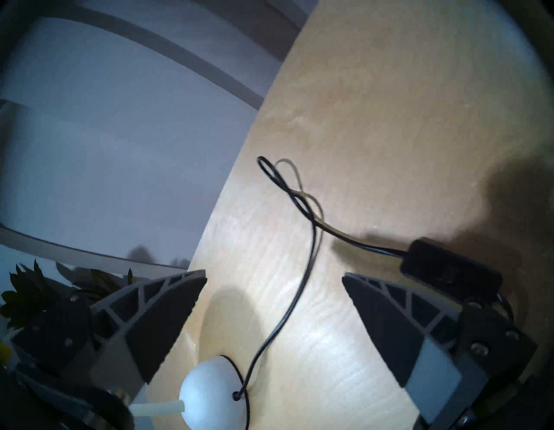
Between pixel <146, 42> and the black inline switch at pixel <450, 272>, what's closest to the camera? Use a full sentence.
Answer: For pixel <146, 42> versus the black inline switch at pixel <450, 272>, closer to the camera is the black inline switch at pixel <450, 272>.
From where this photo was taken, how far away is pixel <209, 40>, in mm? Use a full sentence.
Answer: From the lens, pixel <209, 40> is about 1269 millimetres away.
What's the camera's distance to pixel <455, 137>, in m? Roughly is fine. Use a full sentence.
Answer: The distance between the lens and pixel <455, 137> is 0.13 metres.
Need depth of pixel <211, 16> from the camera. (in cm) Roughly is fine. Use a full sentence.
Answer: The distance from the camera to pixel <211, 16> is 122 centimetres.
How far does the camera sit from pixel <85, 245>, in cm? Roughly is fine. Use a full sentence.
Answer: Seen from the camera, pixel <85, 245> lies at a depth of 123 centimetres.
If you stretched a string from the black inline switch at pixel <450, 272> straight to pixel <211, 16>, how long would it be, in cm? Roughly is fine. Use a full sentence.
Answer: The distance separating the black inline switch at pixel <450, 272> and pixel <211, 16> is roughly 185 centimetres.
